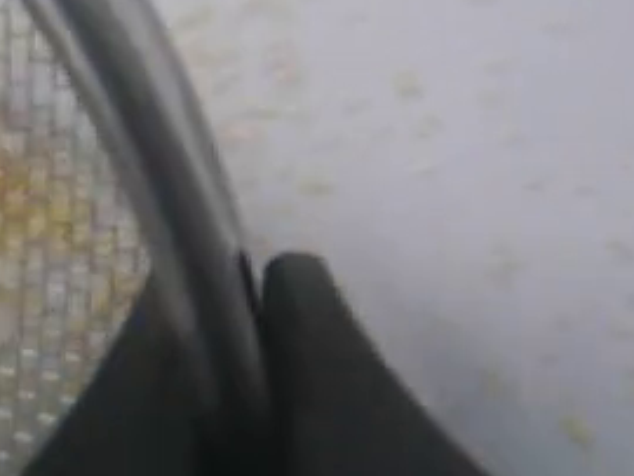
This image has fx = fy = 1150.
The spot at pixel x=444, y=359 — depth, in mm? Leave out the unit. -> 195
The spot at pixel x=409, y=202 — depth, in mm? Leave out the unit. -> 191
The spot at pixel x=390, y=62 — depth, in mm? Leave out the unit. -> 187
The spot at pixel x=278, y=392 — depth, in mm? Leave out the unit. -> 102
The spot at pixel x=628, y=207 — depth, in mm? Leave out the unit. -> 192
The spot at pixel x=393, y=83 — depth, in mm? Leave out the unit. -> 187
